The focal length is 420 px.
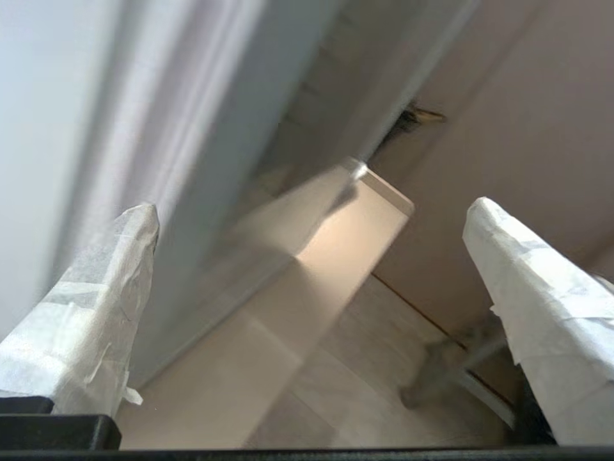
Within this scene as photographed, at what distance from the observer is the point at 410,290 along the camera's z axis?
6.574 feet

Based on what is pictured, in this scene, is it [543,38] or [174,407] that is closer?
[174,407]

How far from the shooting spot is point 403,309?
2096 millimetres

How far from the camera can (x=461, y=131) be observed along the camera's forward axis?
64.46 inches

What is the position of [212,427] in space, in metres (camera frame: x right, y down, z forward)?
(-0.079, 0.162, 0.334)

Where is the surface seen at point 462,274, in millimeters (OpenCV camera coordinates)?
(670, 190, 1841)

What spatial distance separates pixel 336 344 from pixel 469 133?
984 mm

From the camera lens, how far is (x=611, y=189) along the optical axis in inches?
59.77

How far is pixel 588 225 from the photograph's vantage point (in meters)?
1.582

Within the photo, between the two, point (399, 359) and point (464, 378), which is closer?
point (464, 378)

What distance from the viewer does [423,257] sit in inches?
74.22

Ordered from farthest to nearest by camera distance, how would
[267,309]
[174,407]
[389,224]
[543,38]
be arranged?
[543,38], [389,224], [267,309], [174,407]

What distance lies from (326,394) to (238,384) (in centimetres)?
126.2

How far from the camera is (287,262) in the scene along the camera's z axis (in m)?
0.543

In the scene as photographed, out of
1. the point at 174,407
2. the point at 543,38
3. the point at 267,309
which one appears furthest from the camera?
the point at 543,38

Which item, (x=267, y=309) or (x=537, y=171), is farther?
(x=537, y=171)

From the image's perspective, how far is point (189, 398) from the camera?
0.341 m

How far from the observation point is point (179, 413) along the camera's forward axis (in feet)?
1.073

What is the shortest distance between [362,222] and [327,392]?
0.991m

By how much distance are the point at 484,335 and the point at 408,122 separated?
0.826m

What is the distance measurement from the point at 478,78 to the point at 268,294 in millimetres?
1402

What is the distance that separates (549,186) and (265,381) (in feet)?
5.061

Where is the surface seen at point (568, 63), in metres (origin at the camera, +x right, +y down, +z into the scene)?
(0.863, -0.552, 1.437)
